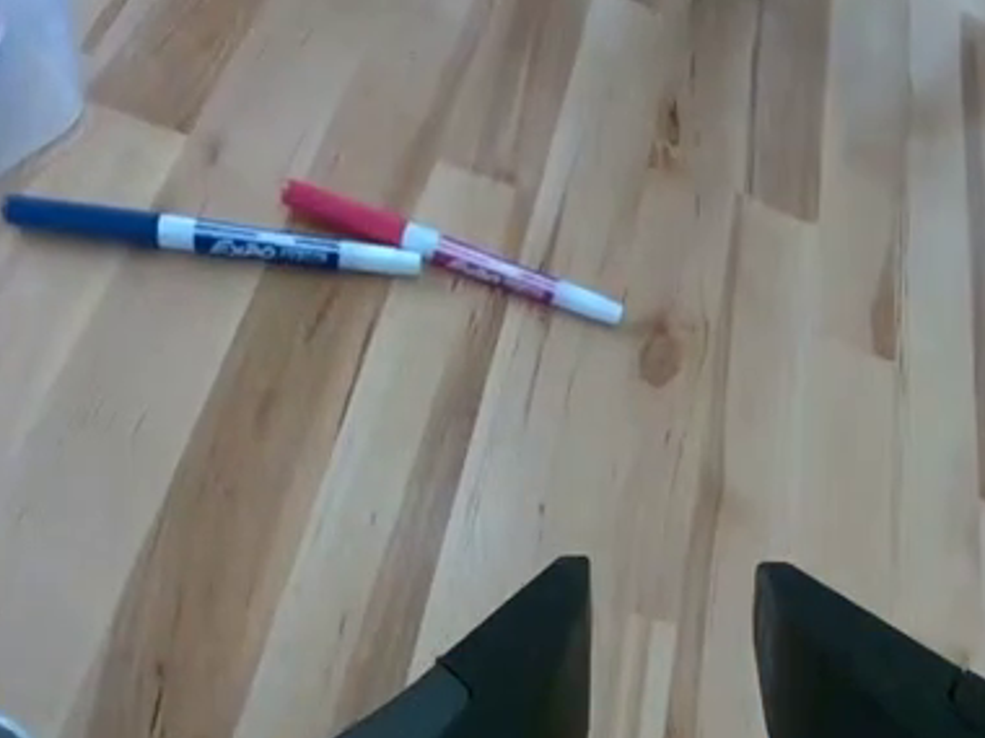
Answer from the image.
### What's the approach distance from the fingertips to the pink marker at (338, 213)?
About 23.0 centimeters along the axis.

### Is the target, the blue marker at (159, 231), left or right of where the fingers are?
Easy: left.

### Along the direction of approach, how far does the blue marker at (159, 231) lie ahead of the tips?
20.0 centimeters ahead.

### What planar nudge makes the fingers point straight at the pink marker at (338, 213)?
Move 11.4 centimeters to the left and 3.5 centimeters up to align with the pink marker at (338, 213).

